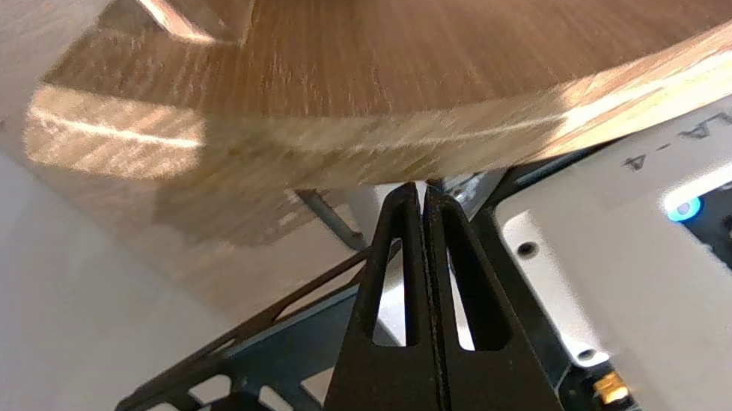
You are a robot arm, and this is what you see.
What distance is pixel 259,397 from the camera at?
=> 32.9 centimeters
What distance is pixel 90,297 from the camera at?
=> 78.3 centimeters
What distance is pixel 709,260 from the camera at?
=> 16.8 centimeters
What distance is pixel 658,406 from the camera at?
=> 14.4 centimeters
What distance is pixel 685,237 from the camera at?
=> 18.2 centimeters
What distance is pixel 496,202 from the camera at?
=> 27.1 centimeters
